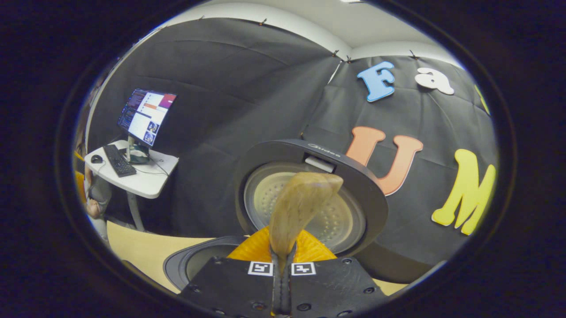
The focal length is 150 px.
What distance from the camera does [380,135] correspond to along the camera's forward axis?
48.3 centimetres

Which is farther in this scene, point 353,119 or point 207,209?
point 207,209

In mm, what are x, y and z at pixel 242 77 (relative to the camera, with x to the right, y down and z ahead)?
(-262, -739, 781)

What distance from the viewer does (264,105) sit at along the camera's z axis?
2.585 ft

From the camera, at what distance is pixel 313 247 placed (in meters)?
0.095

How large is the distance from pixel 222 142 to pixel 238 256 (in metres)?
0.910

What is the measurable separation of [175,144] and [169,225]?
744 millimetres

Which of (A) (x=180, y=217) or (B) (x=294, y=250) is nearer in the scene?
(B) (x=294, y=250)

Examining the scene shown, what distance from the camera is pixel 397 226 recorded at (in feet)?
1.091

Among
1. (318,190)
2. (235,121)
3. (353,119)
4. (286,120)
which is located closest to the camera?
(318,190)

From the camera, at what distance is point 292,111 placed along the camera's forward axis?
0.737 m

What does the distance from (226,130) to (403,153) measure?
96.8 centimetres

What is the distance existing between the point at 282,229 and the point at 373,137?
61.4 cm

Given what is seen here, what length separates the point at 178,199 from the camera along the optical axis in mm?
863

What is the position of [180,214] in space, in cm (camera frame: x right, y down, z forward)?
(-77.4, 37.3, 88.9)

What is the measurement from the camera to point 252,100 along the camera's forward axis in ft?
2.725

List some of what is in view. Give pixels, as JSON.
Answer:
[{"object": "open rice cooker", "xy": [376, 209]}]

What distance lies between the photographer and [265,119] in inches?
30.46
